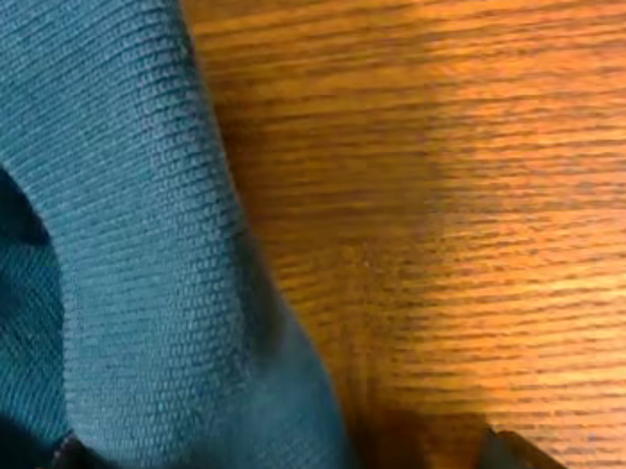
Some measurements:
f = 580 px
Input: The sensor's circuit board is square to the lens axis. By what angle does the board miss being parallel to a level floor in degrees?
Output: 11
